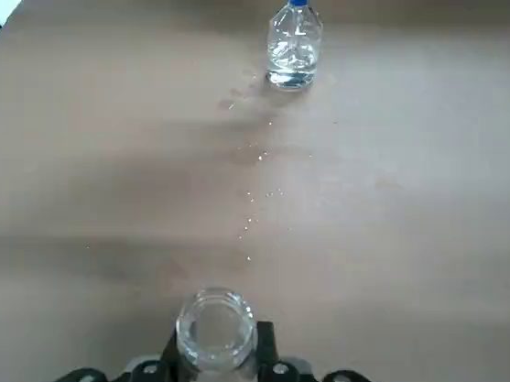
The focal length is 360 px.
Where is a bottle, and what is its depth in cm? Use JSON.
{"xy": [295, 34], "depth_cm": 36.5}
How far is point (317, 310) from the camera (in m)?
0.264
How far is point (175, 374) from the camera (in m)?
0.116
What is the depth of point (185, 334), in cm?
13.4
